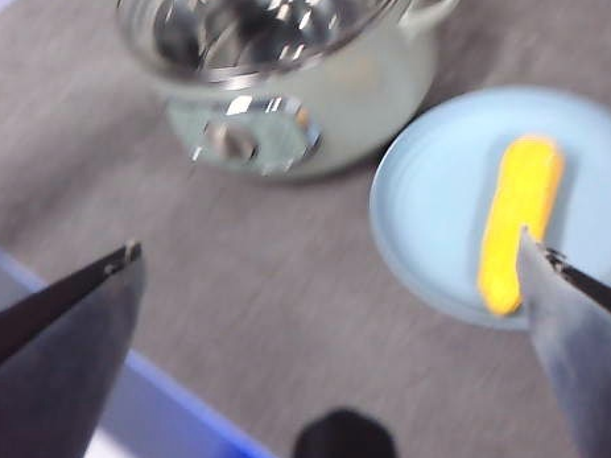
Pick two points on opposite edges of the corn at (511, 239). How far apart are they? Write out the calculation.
Actual size: about 13.0 cm
Opposite edges: (492, 312), (540, 136)
Size in pixels = sqrt((540 - 492)^2 + (312 - 136)^2) = 182 px
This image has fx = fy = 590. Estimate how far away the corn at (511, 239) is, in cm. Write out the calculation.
Distance from the camera = focal length * actual size / size in pixels = 590 * 13.0 / 182 = 42.1 cm
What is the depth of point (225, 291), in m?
0.458
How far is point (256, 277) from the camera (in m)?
0.459
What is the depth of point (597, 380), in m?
0.102
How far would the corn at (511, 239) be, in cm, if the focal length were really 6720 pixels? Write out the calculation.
Distance from the camera = focal length * actual size / size in pixels = 6720 * 13.0 / 182 = 480.0 cm
